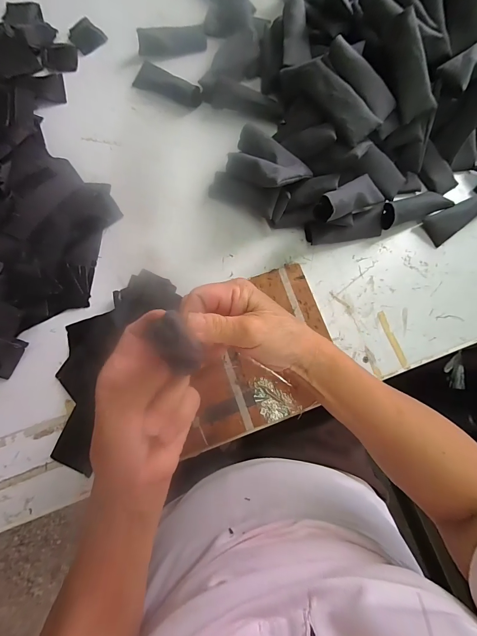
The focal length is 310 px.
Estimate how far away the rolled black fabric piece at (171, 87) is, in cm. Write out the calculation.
Endpoints: (138, 72), (200, 104)
Actual size ≈ 10.6 cm
Apparent size = √((200 - 138)² + (104 - 72)²) = 70 px
Distance = focal length · actual size / apparent size = 310 · 10.6 / 70 = 46.9 cm
